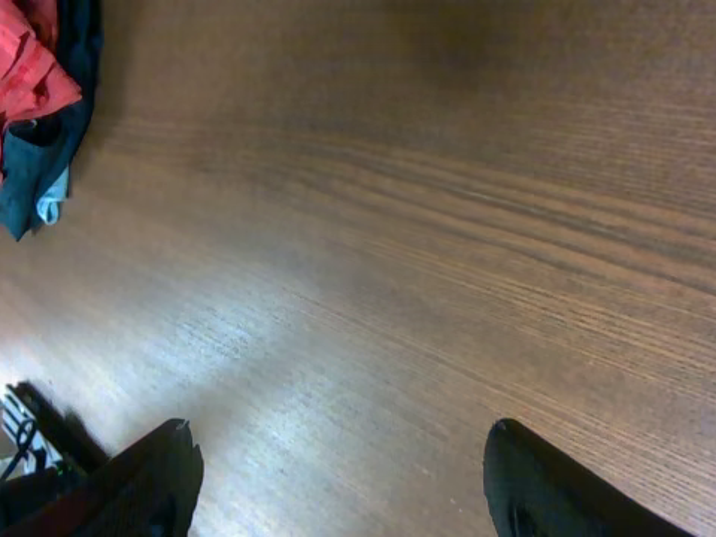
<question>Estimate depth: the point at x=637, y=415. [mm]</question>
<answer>214 mm</answer>
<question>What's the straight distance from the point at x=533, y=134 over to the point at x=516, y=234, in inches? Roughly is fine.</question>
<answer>2 in</answer>
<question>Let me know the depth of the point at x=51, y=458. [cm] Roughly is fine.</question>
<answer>50 cm</answer>
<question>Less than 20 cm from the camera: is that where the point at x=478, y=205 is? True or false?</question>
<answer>False</answer>
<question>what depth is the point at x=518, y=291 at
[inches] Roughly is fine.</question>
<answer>10 in</answer>
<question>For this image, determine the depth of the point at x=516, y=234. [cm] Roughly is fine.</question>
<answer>24 cm</answer>
